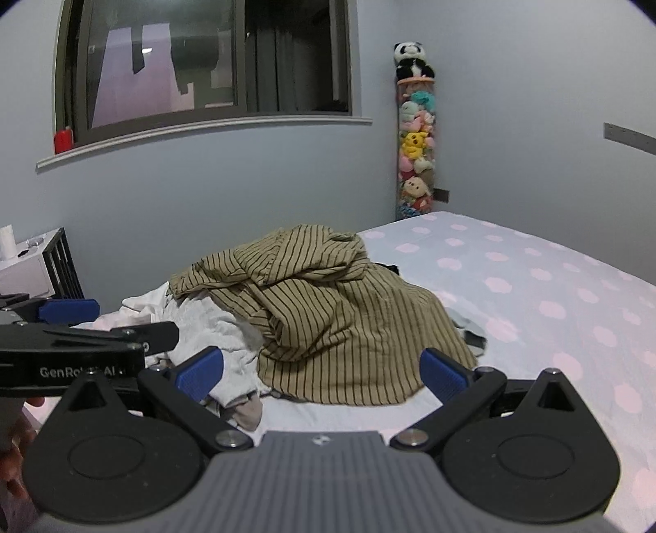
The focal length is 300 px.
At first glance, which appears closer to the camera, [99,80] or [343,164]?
[99,80]

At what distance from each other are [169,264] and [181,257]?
6.5 cm

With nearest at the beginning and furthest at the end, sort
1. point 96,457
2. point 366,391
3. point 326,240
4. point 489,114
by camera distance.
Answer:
point 96,457 < point 366,391 < point 326,240 < point 489,114

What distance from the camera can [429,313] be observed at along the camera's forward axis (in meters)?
0.438

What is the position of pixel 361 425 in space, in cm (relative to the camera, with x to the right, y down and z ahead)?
(4.8, 18.9, 32.4)

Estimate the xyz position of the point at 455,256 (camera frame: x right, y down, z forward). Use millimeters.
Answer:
(361, -33, 749)

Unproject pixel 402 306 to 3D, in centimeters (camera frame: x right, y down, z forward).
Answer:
(12.1, 5.6, 43.4)

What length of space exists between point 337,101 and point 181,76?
1.038 metres

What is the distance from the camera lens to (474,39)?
1313 millimetres

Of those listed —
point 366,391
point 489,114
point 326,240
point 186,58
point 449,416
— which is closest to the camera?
point 449,416

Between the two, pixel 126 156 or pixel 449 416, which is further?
pixel 126 156

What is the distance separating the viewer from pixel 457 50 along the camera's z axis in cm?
144.9

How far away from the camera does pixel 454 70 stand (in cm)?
154.0

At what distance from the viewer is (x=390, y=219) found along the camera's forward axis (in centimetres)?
220.7

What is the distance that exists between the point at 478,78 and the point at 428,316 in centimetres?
182.1

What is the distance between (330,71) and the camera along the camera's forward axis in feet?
5.885

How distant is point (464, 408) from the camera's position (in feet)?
0.209

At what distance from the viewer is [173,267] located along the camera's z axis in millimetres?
1318

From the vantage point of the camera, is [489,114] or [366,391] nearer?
[366,391]

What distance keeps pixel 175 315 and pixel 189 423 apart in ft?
1.545

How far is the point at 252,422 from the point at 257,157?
1.347 m

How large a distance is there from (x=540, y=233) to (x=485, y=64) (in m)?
1.106

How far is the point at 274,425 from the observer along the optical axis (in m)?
0.325
